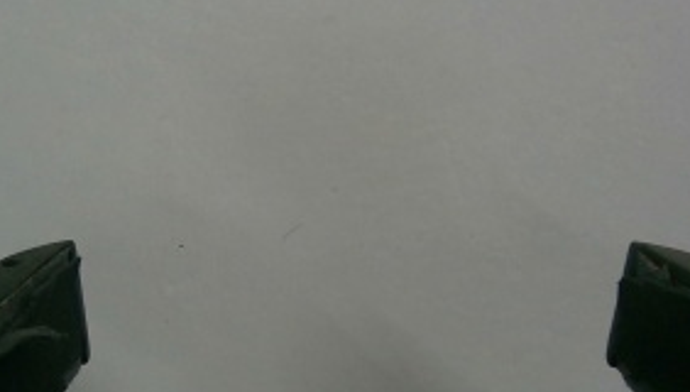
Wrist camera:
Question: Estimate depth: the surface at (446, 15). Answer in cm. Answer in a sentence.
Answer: From the lens, the surface at (446, 15) is about 19.7 cm away.

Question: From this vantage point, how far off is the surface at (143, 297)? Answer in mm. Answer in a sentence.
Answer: In camera coordinates, the surface at (143, 297) has a depth of 142 mm.

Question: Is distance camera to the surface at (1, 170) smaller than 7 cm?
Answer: No.

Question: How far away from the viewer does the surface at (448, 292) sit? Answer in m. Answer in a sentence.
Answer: The camera is separated from the surface at (448, 292) by 0.151 m.

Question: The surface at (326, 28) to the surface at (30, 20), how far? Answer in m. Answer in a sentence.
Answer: The Euclidean distance from the surface at (326, 28) to the surface at (30, 20) measures 0.104 m.

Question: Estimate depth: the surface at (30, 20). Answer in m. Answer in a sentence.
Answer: The distance from the camera to the surface at (30, 20) is 0.181 m.

